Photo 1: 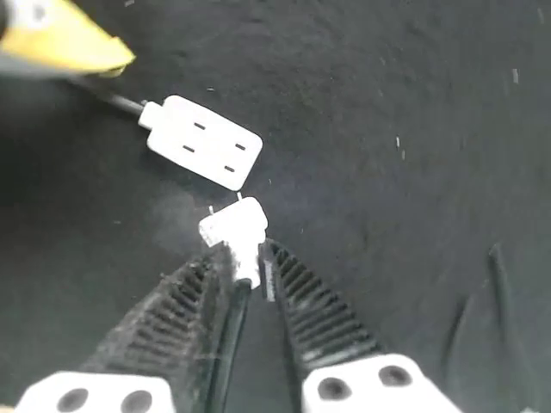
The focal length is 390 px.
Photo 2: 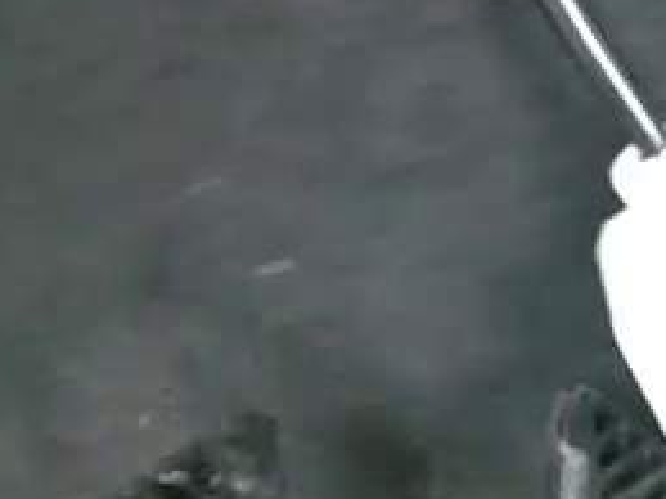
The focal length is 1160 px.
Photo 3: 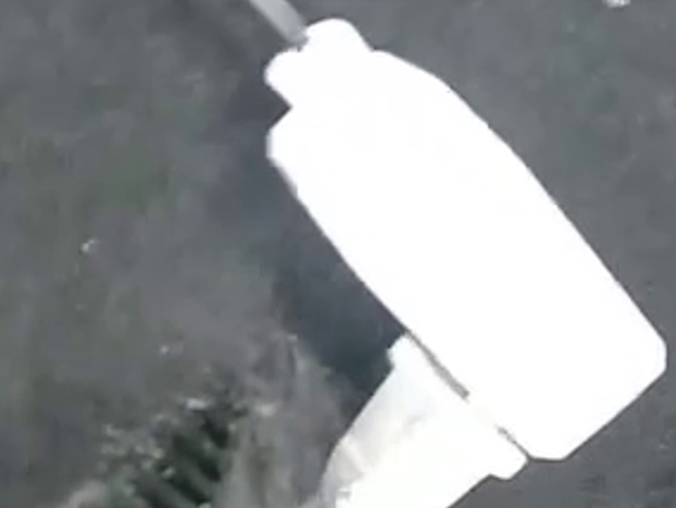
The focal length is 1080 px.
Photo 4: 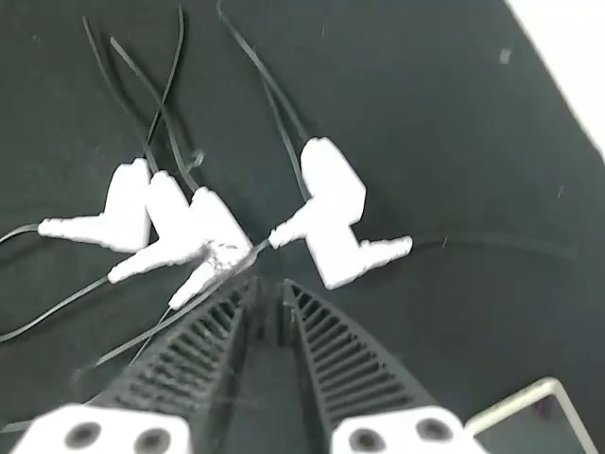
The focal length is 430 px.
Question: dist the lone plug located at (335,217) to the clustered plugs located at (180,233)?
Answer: About 3.8 inches.

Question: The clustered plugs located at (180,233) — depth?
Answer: Around 10.3 inches.

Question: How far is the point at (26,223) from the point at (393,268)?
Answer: That's roughly 9.4 inches.

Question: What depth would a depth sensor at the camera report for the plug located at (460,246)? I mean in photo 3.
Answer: It's about 4.8 inches away.

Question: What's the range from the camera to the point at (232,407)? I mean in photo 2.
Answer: About 5.8 inches.

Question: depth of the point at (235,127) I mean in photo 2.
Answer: The depth is 5.1 inches.

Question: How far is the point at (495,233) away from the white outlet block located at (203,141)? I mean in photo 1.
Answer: Looks like 7.9 inches.

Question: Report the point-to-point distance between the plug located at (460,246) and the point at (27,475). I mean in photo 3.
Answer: ~2.8 inches

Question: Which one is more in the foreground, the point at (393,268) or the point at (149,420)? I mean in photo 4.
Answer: That would be the point at (149,420).

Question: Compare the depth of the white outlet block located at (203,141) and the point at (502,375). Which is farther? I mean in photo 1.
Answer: The point at (502,375) is the farther one.

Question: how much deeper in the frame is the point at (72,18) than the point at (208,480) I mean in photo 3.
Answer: Roughly 0.9 inches farther from the camera.

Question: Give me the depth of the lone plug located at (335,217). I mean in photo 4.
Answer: Estimated at 10.5 inches.

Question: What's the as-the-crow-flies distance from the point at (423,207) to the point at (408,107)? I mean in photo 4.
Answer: They're about 2.9 inches apart.

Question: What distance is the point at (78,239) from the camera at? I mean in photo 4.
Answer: It's roughly 10.7 inches from the lens.

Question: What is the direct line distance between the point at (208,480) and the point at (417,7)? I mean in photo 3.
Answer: 2.5 inches

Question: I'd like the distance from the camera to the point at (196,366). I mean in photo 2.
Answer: Close to 5.7 inches.

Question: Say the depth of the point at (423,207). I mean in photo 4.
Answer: Roughly 11.8 inches from the viewpoint.

